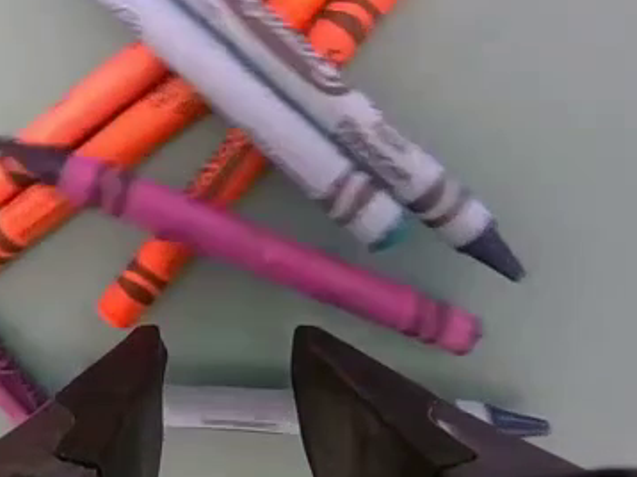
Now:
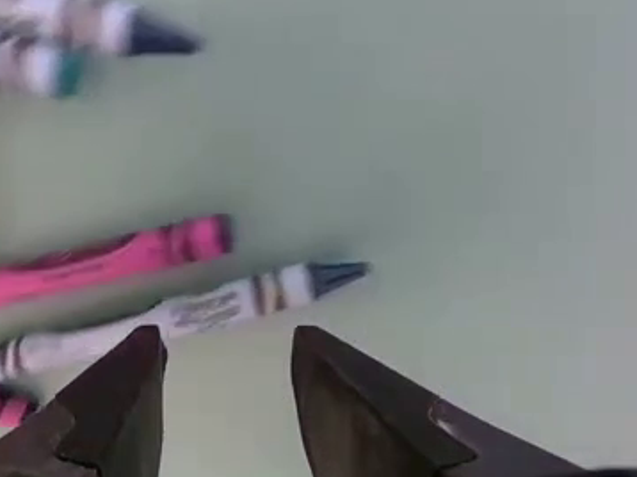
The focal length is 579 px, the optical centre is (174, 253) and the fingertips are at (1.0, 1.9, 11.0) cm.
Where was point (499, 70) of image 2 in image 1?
out of view
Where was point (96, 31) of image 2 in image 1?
[449, 215]
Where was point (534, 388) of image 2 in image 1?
out of view
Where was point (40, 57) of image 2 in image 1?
[383, 207]
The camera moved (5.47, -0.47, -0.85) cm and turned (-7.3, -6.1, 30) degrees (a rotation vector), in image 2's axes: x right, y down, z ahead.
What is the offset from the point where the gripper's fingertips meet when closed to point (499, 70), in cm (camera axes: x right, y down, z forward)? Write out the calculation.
Match in image 1: out of view, so can't triangulate
Estimated depth ≈ 10.0 cm
Right of the camera = (x - centre x) · depth / focal length = (499 - 174) · 10.0 / 579 = 5.6 cm
Down from the camera = (y - centre y) · depth / focal length = (70 - 253) · 10.0 / 579 = -3.2 cm
Offset = (right, down, depth) - fingertips = (5.6, -3.2, 10.0) - (1.0, 1.9, 11.0) = (4.6, -5.1, -1.0) cm
Is that point where the fingertips would close? no
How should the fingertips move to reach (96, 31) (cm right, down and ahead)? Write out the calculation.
Match in image 1: (449, 215)
Lens distortion: small
Corrected for the turn = (449, 215) rotated by (7.3, 6.1, -30) degrees = (455, -23)
Parallax in x = 455 - 96 = 359 px
Pixels from centre = 455 - 174 = 281 px
Depth = (focal length · move right - pixels from centre · move ahead) / parallax = (579 · 5.47 - 281 · (-0.85)) / 359 = (3167.13 - (-238.85)) / 359 = 3405.98 / 359 = 9.5 cm
Right of the camera = (x - centre x) · depth / focal length = (96 - 174) · 9.5 / 579 = -1.3 cm
Down from the camera = (y - centre y) · depth / focal length = (31 - 253) · 9.5 / 579 = -3.6 cm
Offset = (right, down, depth) - fingertips = (-1.3, -3.6, 9.5) - (1.0, 1.9, 11.0) = (-2.3, -5.5, -1.5) cm
Is that point where the fingertips would close? no
